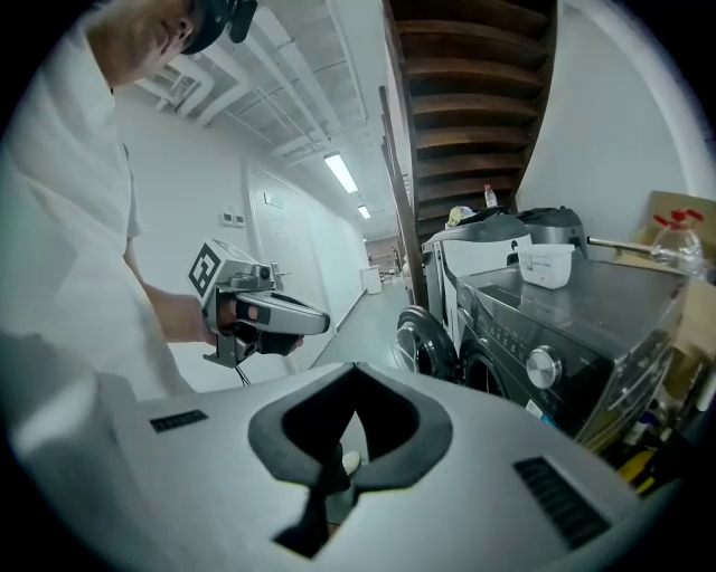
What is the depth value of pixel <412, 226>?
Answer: The distance between the lens and pixel <412, 226> is 186.6 centimetres.
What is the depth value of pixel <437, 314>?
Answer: The distance between the lens and pixel <437, 314> is 114.7 centimetres.
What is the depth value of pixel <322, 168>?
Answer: The distance between the lens and pixel <322, 168> is 243.4 centimetres.
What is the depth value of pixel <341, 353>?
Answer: The distance between the lens and pixel <341, 353> is 189.0 centimetres.
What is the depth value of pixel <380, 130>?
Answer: The distance between the lens and pixel <380, 130> is 169.4 centimetres.
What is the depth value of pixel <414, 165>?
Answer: The distance between the lens and pixel <414, 165> is 123.2 centimetres.
